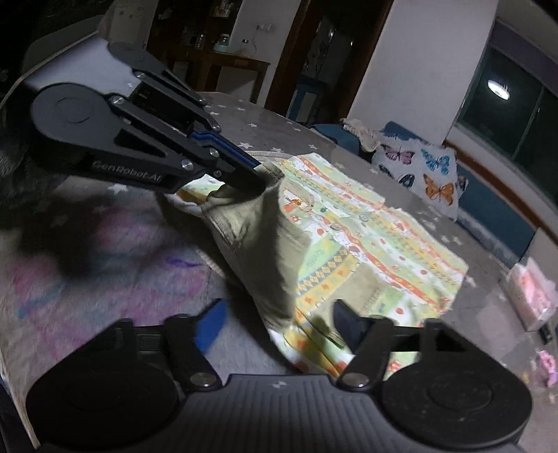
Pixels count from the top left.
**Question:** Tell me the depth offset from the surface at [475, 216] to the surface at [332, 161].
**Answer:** -0.90 m

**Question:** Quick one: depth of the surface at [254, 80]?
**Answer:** 2.27 m

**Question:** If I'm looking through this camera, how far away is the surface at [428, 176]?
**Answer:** 1.30 m

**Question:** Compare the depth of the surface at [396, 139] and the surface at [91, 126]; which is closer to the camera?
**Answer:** The surface at [91, 126]

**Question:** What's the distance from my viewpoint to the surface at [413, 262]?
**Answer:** 0.30 m

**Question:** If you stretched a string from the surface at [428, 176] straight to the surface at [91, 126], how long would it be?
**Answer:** 1.58 m

